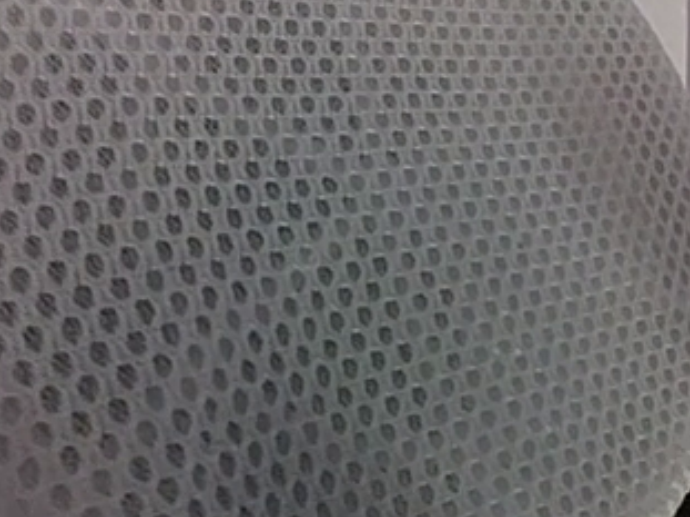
In this picture, how far from the camera is point <234, 313>? -> 10 cm
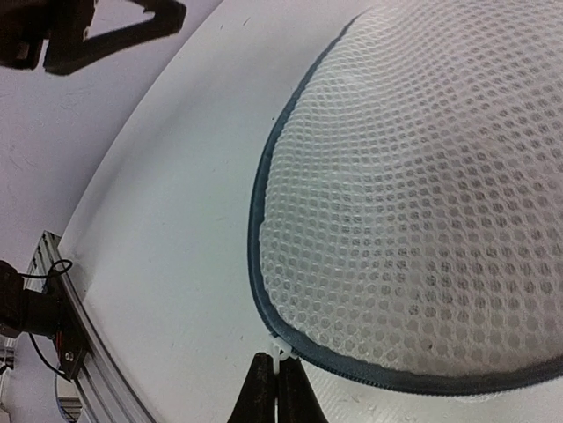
In this picture, how far from the camera is point <188, 68>? -> 47 cm
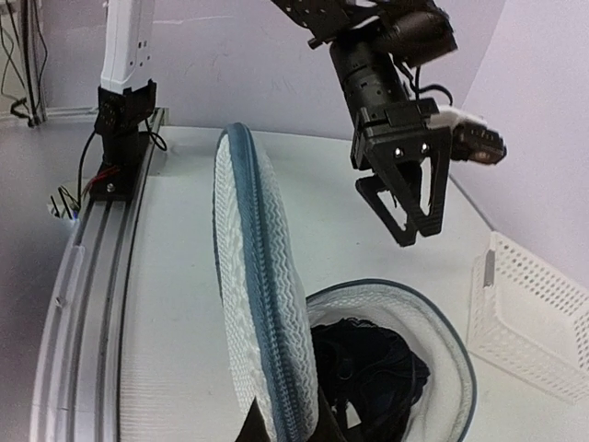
In this picture, how far from the camera is point <286, 94>? -> 66 cm
